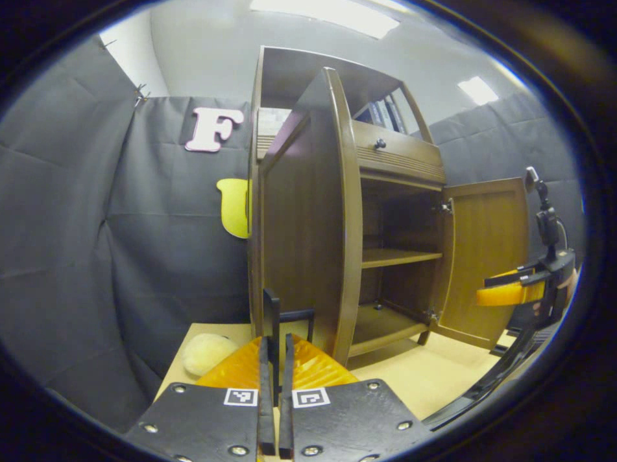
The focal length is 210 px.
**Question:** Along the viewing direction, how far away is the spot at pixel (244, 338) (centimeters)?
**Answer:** 69.8 cm

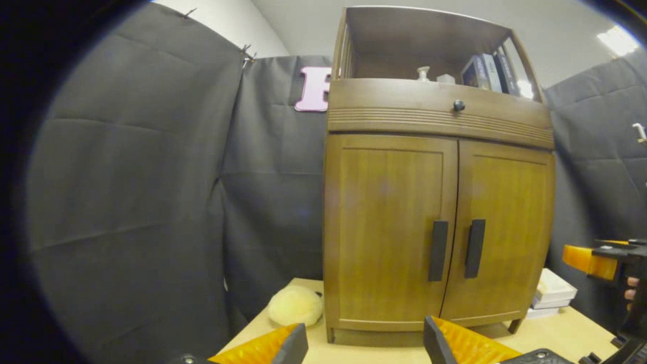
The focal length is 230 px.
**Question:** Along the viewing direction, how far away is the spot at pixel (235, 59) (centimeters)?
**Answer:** 111.0 cm

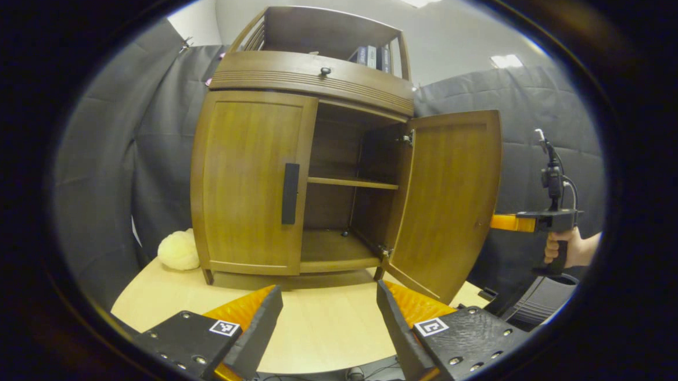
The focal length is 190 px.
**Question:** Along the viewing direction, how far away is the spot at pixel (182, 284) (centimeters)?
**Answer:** 36.3 cm

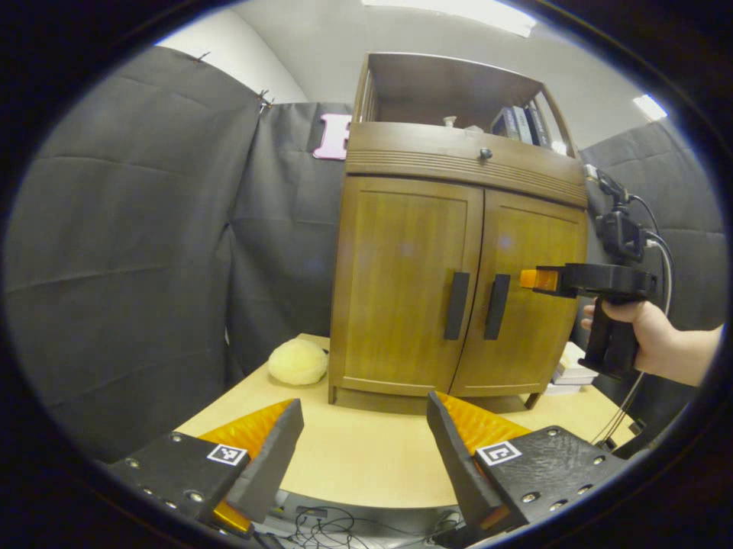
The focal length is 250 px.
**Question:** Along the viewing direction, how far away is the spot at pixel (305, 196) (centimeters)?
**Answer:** 108.8 cm

